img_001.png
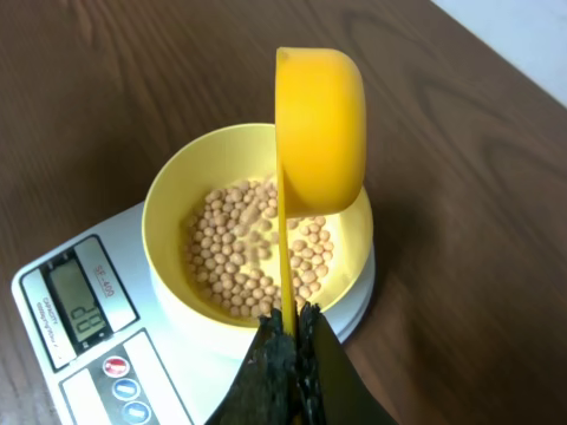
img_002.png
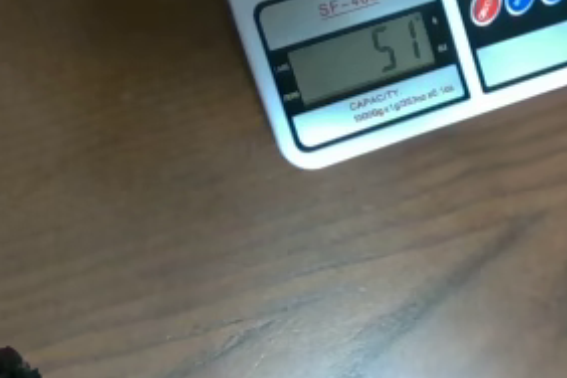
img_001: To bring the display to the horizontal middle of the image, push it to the right.
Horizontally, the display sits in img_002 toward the right.
